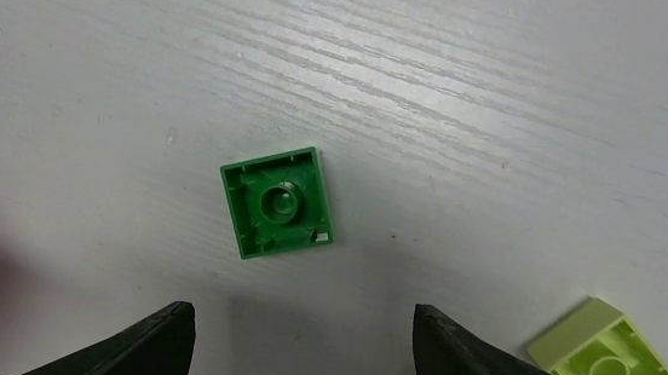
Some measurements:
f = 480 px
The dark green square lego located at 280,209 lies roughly 3.8 centimeters from the fingertips.
